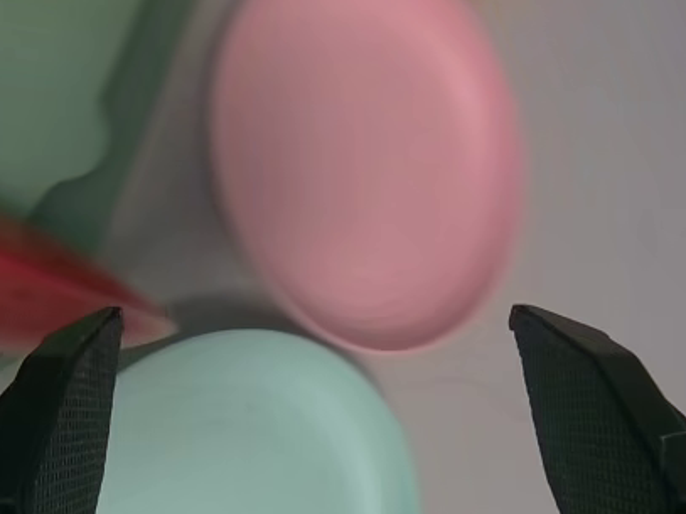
Measured from the camera, the spot at (128, 358) is 25.3 centimetres away.
The image puts the spot at (380, 66) at a depth of 33.9 centimetres.
The direct distance between the spot at (128, 358) and the spot at (530, 246) works out to 24.9 centimetres.
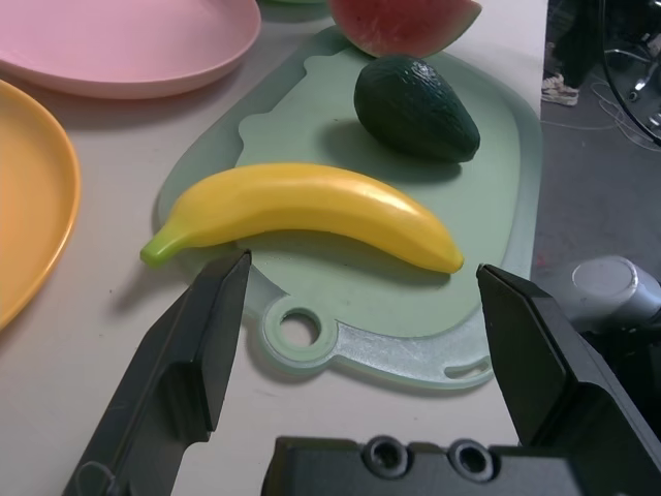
Measured from the camera, the spot at (328, 239) is 22.7 centimetres away.
The image puts the spot at (292, 390) at a depth of 18.0 centimetres.
The direct distance between the spot at (374, 344) and the spot at (494, 214) works out to 13.5 centimetres.
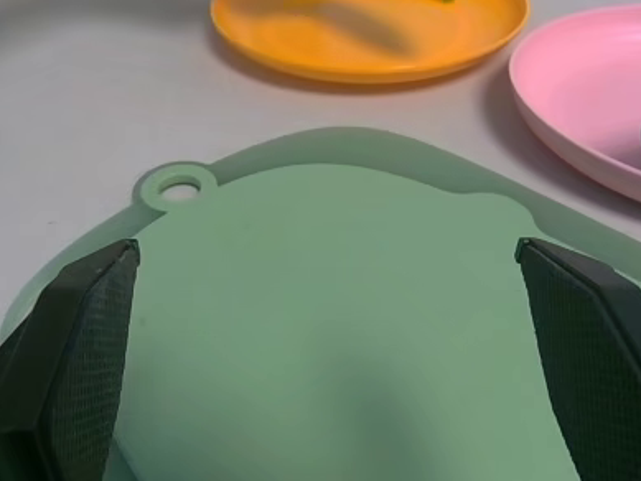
Measured from the camera, the spot at (449, 193) is 28.4 centimetres away.
The image puts the spot at (636, 315) at a depth of 9.8 centimetres.
The direct distance between the spot at (411, 42) and the spot at (79, 68) works out to 19.9 centimetres.
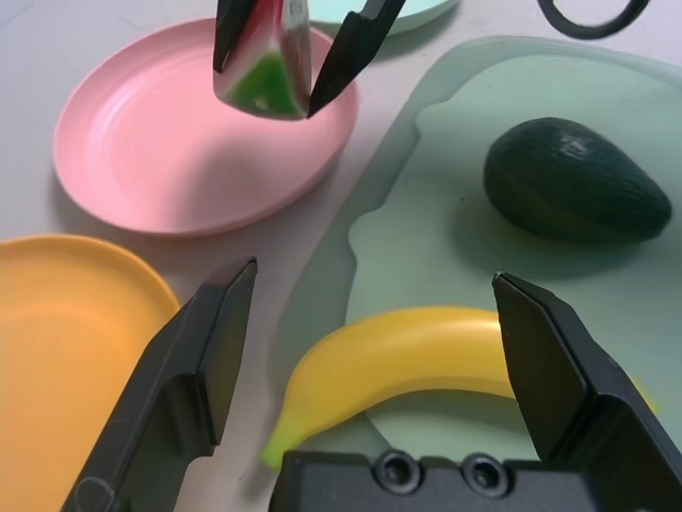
Measured from the camera, the spot at (325, 422) is 16.8 centimetres away.
The image puts the spot at (363, 262) at a depth of 23.8 centimetres.
The direct distance between the spot at (363, 262) and the spot at (676, 486) works out to 18.1 centimetres.
